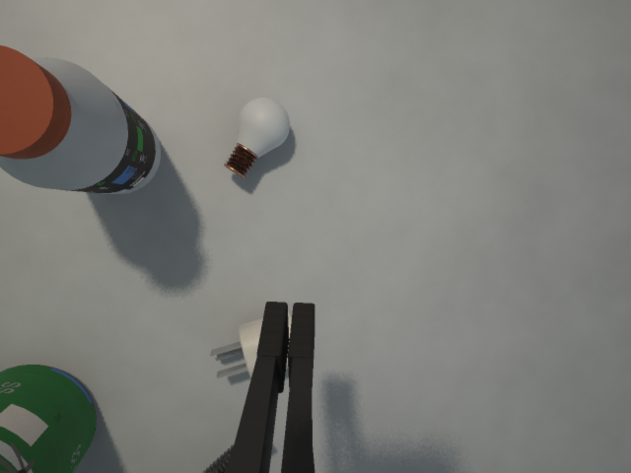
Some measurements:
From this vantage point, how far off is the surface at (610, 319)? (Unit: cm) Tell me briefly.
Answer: About 29.5 centimetres from the camera.
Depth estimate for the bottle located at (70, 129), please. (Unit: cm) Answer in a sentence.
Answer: That's 13.6 centimetres.
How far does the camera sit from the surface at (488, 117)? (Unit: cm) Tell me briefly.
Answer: Maybe 26.8 centimetres.
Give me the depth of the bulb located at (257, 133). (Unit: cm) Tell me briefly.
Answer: Depth: 22.0 centimetres.
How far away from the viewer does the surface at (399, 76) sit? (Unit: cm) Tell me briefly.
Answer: Looks like 25.6 centimetres.
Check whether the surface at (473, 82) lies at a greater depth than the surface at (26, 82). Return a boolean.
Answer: true
